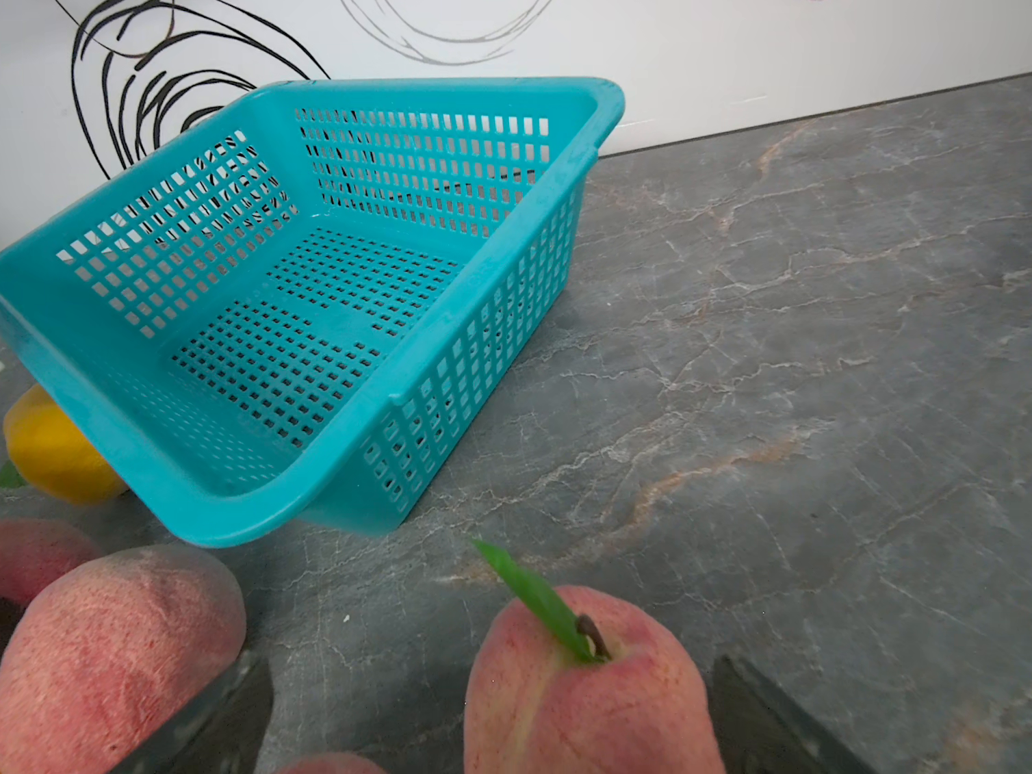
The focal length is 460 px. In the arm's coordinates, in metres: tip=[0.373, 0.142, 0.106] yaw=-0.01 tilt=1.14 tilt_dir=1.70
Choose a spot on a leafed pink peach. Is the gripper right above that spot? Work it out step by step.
Leafed pink peach: at (588, 695)
Where the gripper would land: (535, 654)
Gap right in the picture ≈ 0.014 m
Gap up in the picture ≈ -0.010 m
Picture right, in the arm's axes = (cos(yaw), sin(yaw)) = (cos(-0.01), sin(-0.01)) = (1.000, -0.010)
Picture up, in the arm's axes = (-sin(yaw), cos(yaw)) = (0.010, 1.000)
Move = gap right * picture right + gap up * picture up = 0.014 * (1.000, -0.010) + (-0.010) * (0.010, 1.000) = (0.014, -0.010) m
Target = tip + move = (0.373, 0.142) + (0.014, -0.010) = (0.387, 0.132) m
Length of the move = sqrt(0.014^2 + (-0.010)^2) = 0.017 m
Lined up (within 0.02 m)? 0.017 < 0.02, so yes
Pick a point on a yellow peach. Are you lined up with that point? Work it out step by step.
Yellow peach: at (55, 452)
Where the gripper would land: (535, 654)
Gap right in the picture ≈ -0.266 m
Gap up in the picture ≈ 0.097 m
Picture right, in the arm's axes = (cos(yaw), sin(yaw)) = (cos(-0.01), sin(-0.01)) = (1.000, -0.010)
Picture up, in the arm's axes = (-sin(yaw), cos(yaw)) = (0.010, 1.000)
Move = gap right * picture right + gap up * picture up = -0.266 * (1.000, -0.010) + 0.097 * (0.010, 1.000) = (-0.265, 0.100) m
Target = tip + move = (0.373, 0.142) + (-0.265, 0.100) = (0.108, 0.242) m
Length of the move = sqrt((-0.265)^2 + 0.100^2) = 0.283 m
Lined up (within 0.02 m)? 0.283 >= 0.02, so no
